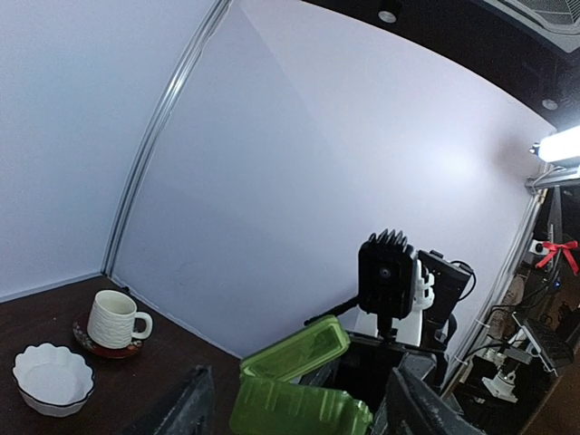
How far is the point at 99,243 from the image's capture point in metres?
0.748

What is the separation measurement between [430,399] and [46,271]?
820mm

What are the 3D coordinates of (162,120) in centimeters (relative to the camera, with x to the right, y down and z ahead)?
(-38.7, -30.5, 77.9)

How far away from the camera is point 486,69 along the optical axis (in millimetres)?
1988

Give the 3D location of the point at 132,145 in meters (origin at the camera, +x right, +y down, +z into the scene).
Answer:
(-0.454, -0.224, 0.736)

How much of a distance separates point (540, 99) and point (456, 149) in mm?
2188

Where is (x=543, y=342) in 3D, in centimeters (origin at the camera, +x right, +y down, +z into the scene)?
(56.9, 26.7, 51.6)

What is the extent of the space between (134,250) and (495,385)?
1.506 meters

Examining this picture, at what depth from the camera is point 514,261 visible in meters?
0.653

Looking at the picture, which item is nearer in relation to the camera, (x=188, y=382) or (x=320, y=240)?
(x=188, y=382)

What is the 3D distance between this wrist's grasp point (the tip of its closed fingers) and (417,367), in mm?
106

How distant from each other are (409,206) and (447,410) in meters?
0.686

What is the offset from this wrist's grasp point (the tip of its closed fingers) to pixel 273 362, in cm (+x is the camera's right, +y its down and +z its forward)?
(-1.0, -0.6, 0.6)

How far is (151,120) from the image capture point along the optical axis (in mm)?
767

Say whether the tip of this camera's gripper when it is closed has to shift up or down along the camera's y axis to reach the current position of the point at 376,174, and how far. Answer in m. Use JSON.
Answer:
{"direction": "up", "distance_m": 0.179}

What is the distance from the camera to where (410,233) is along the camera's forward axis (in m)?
0.703

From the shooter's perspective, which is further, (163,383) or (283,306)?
(283,306)

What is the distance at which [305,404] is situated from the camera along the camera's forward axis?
8.3 cm

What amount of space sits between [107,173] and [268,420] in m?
0.797

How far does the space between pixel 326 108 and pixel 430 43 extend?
208.9 centimetres

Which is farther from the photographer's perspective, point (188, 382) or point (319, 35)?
point (319, 35)

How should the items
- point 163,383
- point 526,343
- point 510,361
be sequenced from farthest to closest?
1. point 510,361
2. point 526,343
3. point 163,383

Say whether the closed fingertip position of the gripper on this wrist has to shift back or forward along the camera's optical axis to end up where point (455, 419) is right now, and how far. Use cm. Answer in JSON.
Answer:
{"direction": "back", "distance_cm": 3.5}

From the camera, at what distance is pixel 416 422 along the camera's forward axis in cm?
6.8

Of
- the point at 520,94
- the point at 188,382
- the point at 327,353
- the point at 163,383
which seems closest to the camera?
the point at 188,382

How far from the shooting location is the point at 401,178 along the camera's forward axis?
27.65 inches

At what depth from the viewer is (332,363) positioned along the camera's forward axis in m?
0.183
